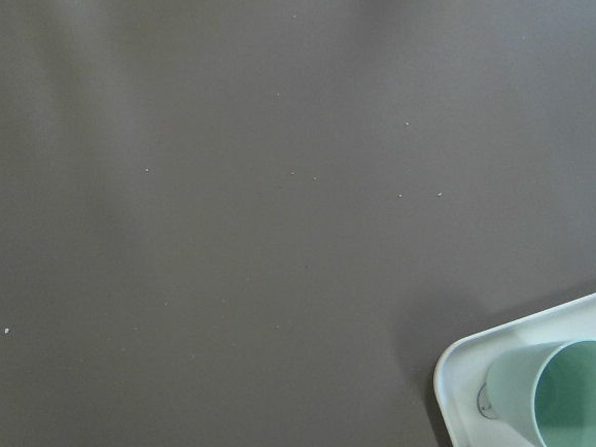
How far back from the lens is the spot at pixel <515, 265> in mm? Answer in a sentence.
From the lens, the spot at pixel <515, 265> is about 360 millimetres away.

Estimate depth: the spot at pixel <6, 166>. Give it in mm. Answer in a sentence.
The distance between the camera and the spot at pixel <6, 166> comes out to 360 millimetres.

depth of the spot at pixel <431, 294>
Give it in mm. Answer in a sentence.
Along the camera's viewing axis, the spot at pixel <431, 294> is 354 millimetres out.

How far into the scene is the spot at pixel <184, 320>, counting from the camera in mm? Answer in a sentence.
The spot at pixel <184, 320> is at a depth of 344 millimetres.

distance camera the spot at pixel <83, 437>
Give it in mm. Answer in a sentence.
In this image, the depth of the spot at pixel <83, 437> is roughly 327 millimetres.

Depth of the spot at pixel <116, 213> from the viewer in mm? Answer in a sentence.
Along the camera's viewing axis, the spot at pixel <116, 213> is 357 millimetres out.

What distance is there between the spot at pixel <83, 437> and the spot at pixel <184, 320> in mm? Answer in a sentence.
The actual distance between the spot at pixel <83, 437> and the spot at pixel <184, 320> is close to 103 millimetres.

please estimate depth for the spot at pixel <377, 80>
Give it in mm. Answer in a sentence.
The spot at pixel <377, 80> lies at roughly 384 millimetres from the camera.

